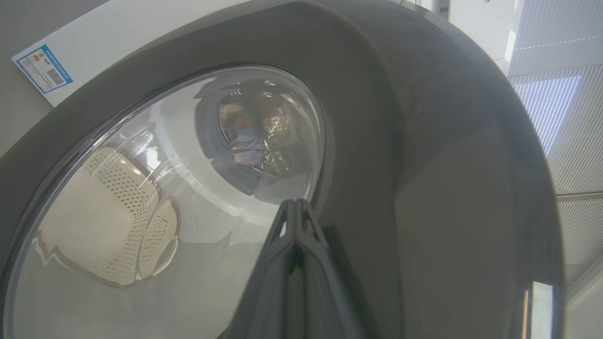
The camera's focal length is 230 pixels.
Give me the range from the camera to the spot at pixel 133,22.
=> 30.6 centimetres.
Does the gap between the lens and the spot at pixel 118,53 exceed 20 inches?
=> No.
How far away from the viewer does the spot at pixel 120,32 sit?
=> 31.5 centimetres.
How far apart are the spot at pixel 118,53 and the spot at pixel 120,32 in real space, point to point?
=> 3.4 centimetres.
